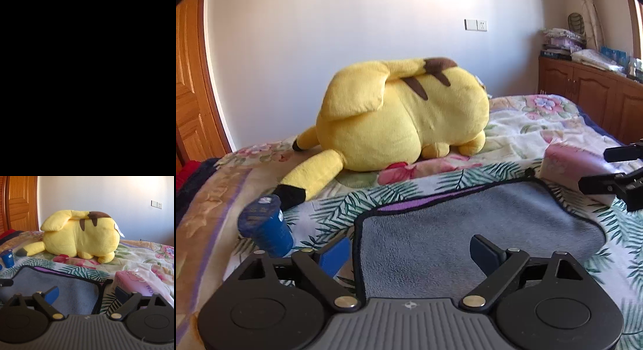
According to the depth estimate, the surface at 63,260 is 0.420 m from the camera.
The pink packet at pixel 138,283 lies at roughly 0.195 m from the camera.
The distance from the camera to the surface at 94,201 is 1.162 m.
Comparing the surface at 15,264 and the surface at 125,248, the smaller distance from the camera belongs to the surface at 15,264.
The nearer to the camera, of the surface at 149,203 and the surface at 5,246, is the surface at 5,246.
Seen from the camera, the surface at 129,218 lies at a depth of 1.140 m.
